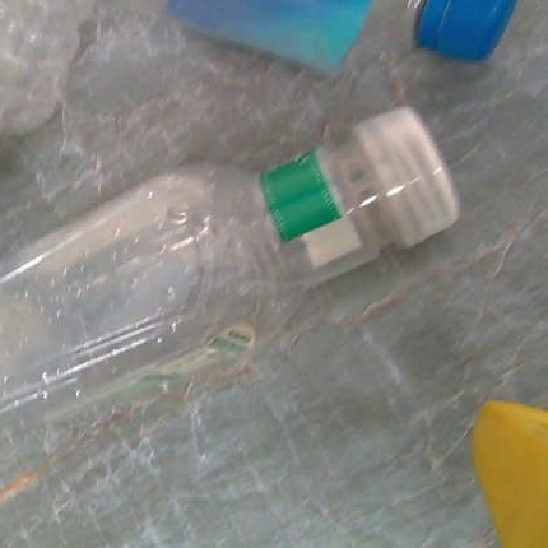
Forward gap along the gripper's pointing direction between gripper tips and the blue-capped bottle near [312, 0]? Report lengths in m. Reply in plain English. -> 0.103 meters forward.
In the end effector's frame, what is the left/right and up/down move toward the blue-capped bottle near [312, 0]? Report lengths in m. Reply in plain English. -> Translate 0.024 meters right and 0.071 meters up.
